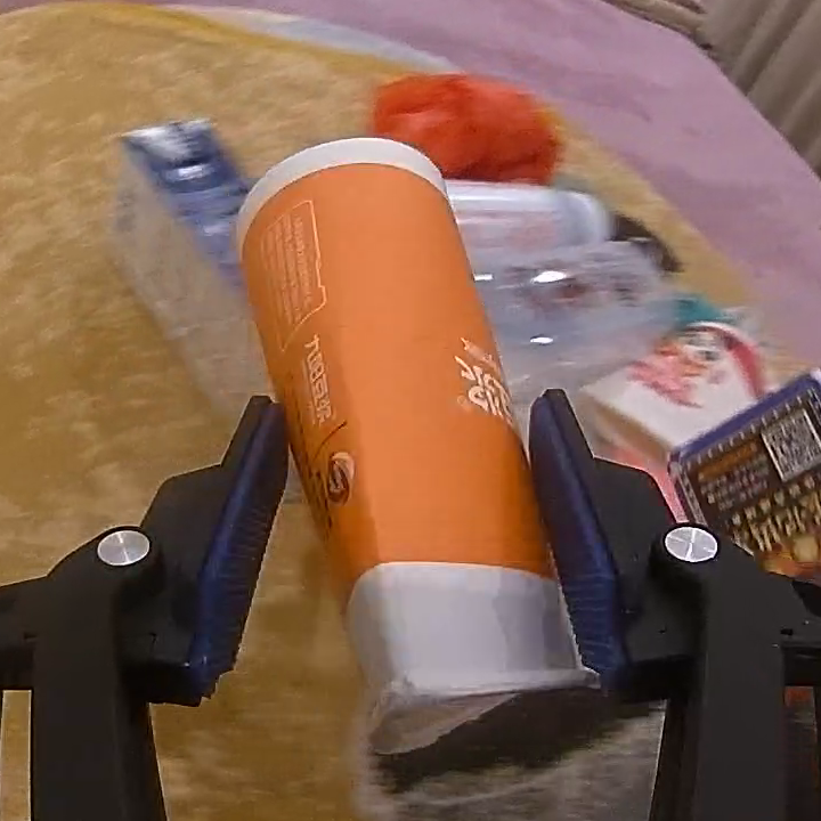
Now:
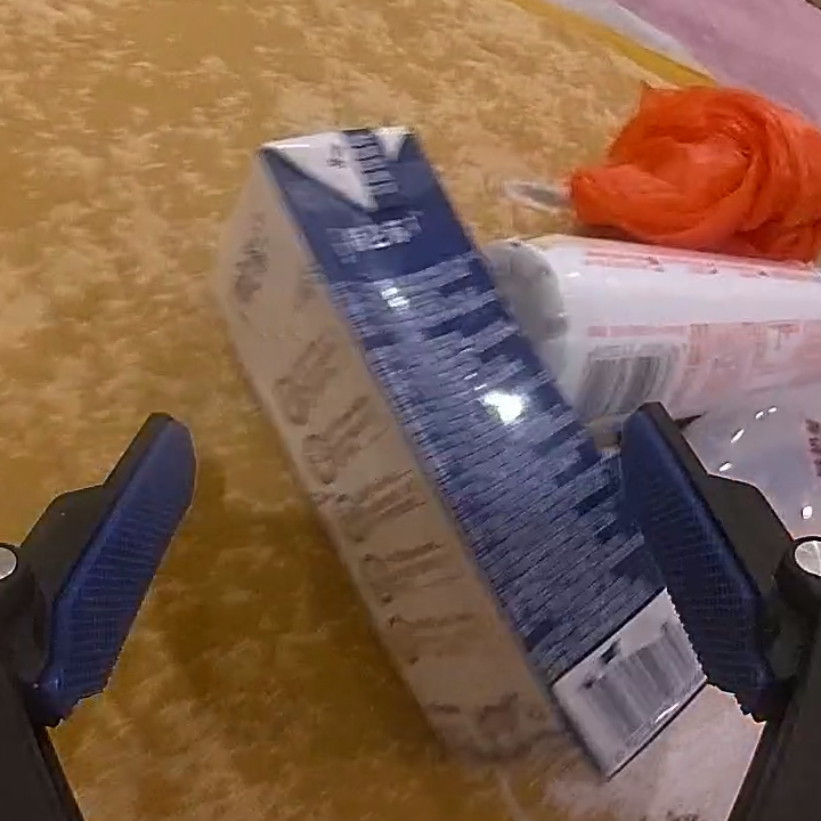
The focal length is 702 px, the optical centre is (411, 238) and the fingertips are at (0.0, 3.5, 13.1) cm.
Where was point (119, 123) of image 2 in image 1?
[42, 157]
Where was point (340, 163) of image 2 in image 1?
[169, 138]
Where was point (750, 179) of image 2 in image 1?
[455, 130]
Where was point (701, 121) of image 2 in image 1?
[425, 99]
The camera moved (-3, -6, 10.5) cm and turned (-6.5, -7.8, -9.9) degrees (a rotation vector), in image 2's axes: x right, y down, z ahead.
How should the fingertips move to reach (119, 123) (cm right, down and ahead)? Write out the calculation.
In image 1: (42, 157)
Lens distortion: too large to triangulate
Depth by eye ≈ 18.0 cm
Right of the camera ≈ -8.1 cm
Down from the camera ≈ -3.2 cm
From the fingertips = (right, down, depth) - fingertips = (-8.1, -3.2, 18.0) - (0.0, 3.5, 13.1) = (-8.1, -6.7, 4.9) cm
If I closed now, would that point be between the fingertips? no
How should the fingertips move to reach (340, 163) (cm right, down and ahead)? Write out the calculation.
In image 1: (169, 138)
Lens distortion: too large to triangulate
Depth by eye ≈ 13.6 cm
Right of the camera = (x - centre x) × depth / focal length = (340 - 411) × 13.6 / 702 = -1.4 cm
Down from the camera = (y - centre y) × depth / focal length = (163 - 238) × 13.6 / 702 = -1.5 cm
From the fingertips = (right, down, depth) - fingertips = (-1.4, -1.5, 13.6) - (0.0, 3.5, 13.1) = (-1.4, -5.0, 0.5) cm
If I closed now, would that point be between the fingertips? no
